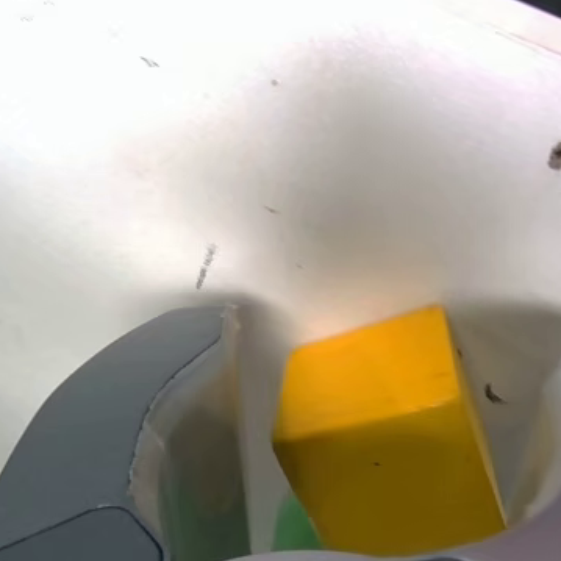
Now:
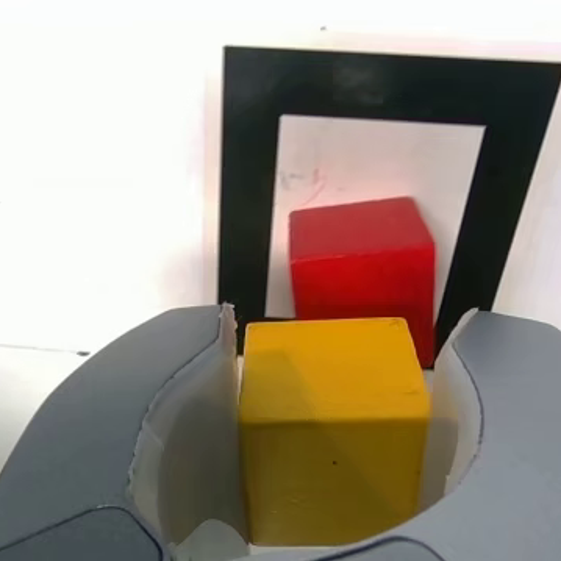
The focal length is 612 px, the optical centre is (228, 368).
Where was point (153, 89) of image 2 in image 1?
out of view
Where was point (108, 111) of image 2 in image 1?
out of view
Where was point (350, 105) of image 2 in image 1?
out of view
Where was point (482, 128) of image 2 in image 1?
out of view
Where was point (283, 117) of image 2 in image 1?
out of view
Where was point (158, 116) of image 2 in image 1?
out of view
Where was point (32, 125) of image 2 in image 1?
out of view
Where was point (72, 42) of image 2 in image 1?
out of view
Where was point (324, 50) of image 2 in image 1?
out of view
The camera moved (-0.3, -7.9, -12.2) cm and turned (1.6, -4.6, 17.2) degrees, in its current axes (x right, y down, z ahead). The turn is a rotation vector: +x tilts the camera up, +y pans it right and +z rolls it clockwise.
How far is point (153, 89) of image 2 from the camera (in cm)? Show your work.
Same point in image 1: out of view, so can't triangulate
Estimated depth ≈ 18.4 cm
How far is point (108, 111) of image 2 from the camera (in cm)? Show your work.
Same point in image 1: out of view, so can't triangulate
Estimated depth ≈ 18.9 cm
